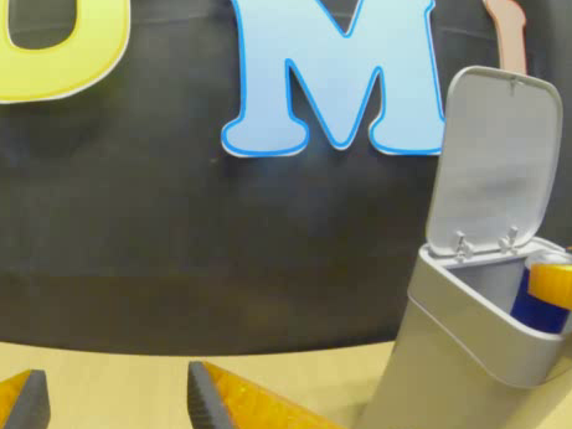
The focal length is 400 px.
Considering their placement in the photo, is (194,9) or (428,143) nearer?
(194,9)

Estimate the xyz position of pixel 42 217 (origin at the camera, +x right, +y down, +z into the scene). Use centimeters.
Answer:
(-34.2, 0.7, 48.6)

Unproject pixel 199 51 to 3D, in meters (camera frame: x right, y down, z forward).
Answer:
(-0.104, -0.256, 0.501)

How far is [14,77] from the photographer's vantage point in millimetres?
424

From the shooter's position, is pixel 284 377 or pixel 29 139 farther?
pixel 284 377

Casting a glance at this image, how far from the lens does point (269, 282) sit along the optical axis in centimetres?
60.0

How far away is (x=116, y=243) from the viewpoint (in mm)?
524

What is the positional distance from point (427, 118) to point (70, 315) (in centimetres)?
66.1

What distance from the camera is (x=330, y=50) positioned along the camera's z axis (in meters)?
0.541

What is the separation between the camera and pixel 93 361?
0.552 meters

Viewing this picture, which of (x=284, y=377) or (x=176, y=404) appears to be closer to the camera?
(x=176, y=404)

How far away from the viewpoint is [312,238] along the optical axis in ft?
1.936

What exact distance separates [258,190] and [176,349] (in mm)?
311

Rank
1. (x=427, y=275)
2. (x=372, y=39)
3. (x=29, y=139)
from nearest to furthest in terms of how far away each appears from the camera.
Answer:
1. (x=427, y=275)
2. (x=29, y=139)
3. (x=372, y=39)

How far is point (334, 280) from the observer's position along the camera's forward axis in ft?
2.016

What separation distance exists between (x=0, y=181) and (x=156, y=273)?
0.282 m

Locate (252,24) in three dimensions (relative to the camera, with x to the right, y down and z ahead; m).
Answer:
(-0.024, -0.300, 0.507)

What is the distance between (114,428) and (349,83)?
0.626 m

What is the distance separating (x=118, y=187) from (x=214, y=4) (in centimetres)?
33.5

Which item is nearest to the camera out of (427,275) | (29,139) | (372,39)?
(427,275)

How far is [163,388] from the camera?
0.526 metres

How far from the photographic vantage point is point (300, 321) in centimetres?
62.9

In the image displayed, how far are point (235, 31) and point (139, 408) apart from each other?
0.618m
